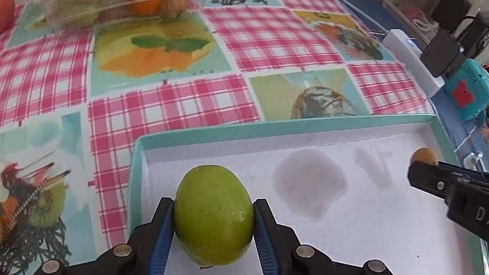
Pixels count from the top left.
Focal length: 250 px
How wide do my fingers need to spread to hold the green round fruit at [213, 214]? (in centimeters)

approx. 3.5 centimeters

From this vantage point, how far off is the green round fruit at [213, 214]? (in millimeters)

approx. 97 millimeters

